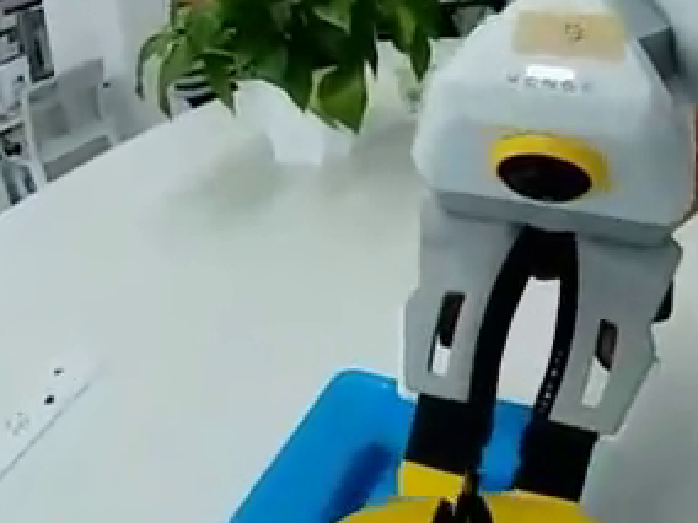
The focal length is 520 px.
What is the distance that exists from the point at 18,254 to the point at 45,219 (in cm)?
11.1

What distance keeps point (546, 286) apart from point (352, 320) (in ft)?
0.484

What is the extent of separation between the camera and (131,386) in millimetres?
349

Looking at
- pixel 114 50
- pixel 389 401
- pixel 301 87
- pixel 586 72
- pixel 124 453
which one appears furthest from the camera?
pixel 114 50

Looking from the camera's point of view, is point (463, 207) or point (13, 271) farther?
point (13, 271)

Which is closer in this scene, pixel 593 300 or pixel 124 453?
pixel 593 300

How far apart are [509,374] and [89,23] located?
10.734 feet

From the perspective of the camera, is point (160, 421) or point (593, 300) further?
point (160, 421)

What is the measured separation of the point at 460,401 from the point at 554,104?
9.4 cm

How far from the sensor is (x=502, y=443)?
0.729 feet

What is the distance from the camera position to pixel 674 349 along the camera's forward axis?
28.2 centimetres

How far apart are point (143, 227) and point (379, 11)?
372 mm

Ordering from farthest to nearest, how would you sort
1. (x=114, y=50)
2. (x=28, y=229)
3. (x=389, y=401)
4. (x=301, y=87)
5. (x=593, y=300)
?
1. (x=114, y=50)
2. (x=28, y=229)
3. (x=301, y=87)
4. (x=389, y=401)
5. (x=593, y=300)

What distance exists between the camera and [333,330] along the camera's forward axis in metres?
0.370

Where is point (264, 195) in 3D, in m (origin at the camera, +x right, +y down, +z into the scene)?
(-0.103, -0.079, 0.617)

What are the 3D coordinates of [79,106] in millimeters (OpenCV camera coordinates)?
(-1362, -737, 2243)

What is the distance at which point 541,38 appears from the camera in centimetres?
10.1

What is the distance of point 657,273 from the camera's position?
0.136 meters

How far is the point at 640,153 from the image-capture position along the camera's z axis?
9.7 centimetres

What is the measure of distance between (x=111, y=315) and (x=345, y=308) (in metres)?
0.222

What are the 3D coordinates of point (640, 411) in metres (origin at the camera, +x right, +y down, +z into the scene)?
(0.160, 0.086, 0.250)

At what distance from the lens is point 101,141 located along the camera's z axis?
7.493ft

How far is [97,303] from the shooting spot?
18.16 inches
